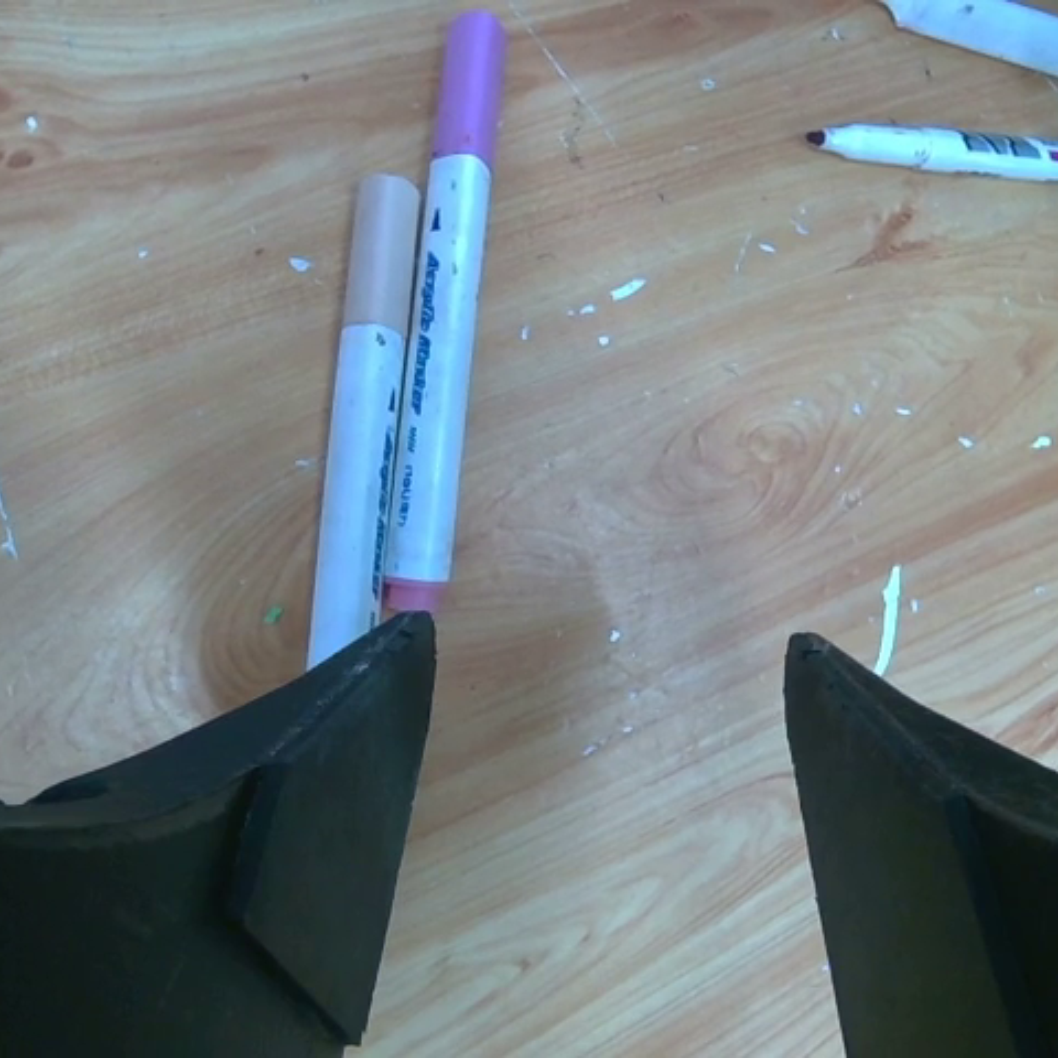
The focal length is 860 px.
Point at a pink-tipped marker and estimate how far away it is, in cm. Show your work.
Position in the image: (472, 76)
Edges: (412, 307), (476, 314)
Size in pixels = sqrt((476 - 412)^2 + (314 - 307)^2) = 64 px
Real size: about 1.3 cm
Depth = focal length * real size / size in pixels = 860 * 1.3 / 64 = 17.5 cm
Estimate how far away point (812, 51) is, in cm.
21.1
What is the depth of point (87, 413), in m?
0.161
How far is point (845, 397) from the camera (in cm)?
21.5
